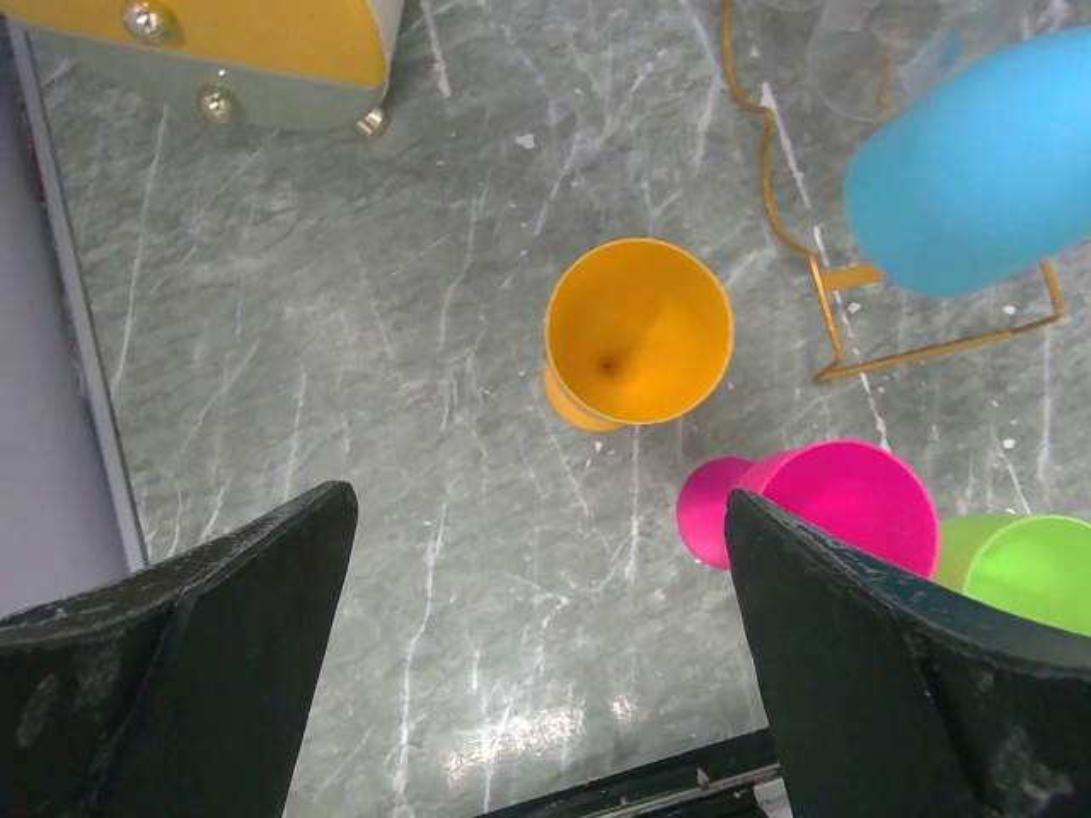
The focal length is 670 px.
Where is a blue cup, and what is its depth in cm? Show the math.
Location: (967, 191)
Edge pixels: (947, 82), (1037, 262)
Span in the image = sqrt((1037 - 947)^2 + (262 - 82)^2) = 201 px
Physical span: about 7.4 cm
Distance from the camera = focal length * physical span / span in the image = 670 * 7.4 / 201 = 24.7 cm
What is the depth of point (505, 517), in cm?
44.9
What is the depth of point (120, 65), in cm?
40.4
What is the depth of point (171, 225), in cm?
46.1
